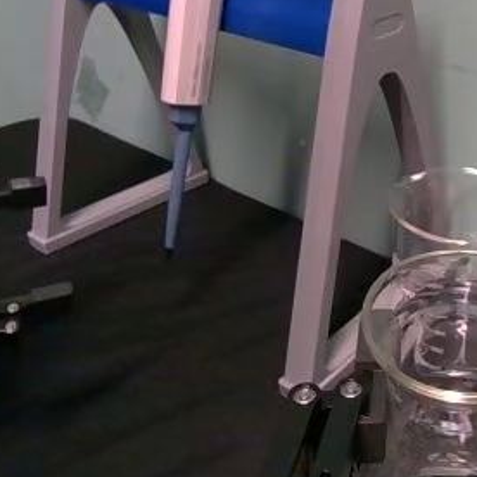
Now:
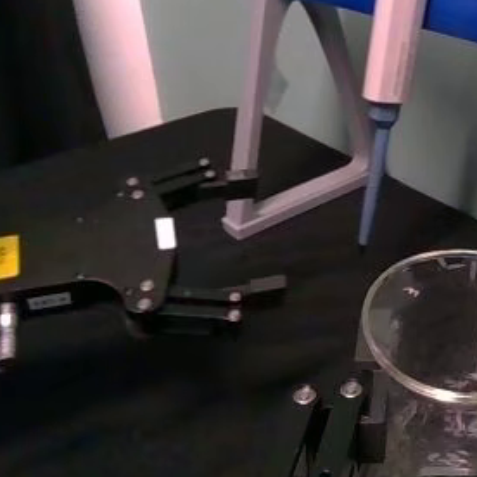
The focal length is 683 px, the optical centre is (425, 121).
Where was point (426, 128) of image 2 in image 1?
[245, 130]
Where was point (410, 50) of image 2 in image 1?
[207, 52]
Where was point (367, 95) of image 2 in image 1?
[164, 98]
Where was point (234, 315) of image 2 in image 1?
[11, 326]
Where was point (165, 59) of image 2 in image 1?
out of view
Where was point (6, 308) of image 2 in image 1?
out of view
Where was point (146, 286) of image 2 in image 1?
out of view
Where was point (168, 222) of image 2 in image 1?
out of view
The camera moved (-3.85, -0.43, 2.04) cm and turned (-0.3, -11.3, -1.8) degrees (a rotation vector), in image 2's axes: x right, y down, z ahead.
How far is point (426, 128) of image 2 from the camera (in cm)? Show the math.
Match in image 1: (245, 130)
Lens distortion: small
Without the rotation = (245, 130) rotated by (0.3, 11.3, 1.8) degrees = (384, 123)
Disparity in x = 384 − 426 = -42 px
Pixels from centre = 384 − 425 = -41 px
Depth = (focal length × move right − pixels from centre × move ahead) / disparity = (683 × (-3.85) − (-41) × 2.04) / (-42) = (-2629.55 − (-83.64)) / (-42) = -2545.91 / (-42) = 60.6 cm
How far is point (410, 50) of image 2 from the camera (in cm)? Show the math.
Match in image 1: (207, 52)
Lens distortion: small
Without the rotation = (207, 52) rotated by (0.3, 11.3, 1.8) degrees = (350, 47)
Disparity in x = 350 − 410 = -60 px
Pixels from centre = 350 − 425 = -75 px
Depth = (focal length × move right − pixels from centre × move ahead) / disparity = (683 × (-3.85) − (-75) × 2.04) / (-60) = (-2629.55 − (-153)) / (-60) = -2476.55 / (-60) = 41.3 cm
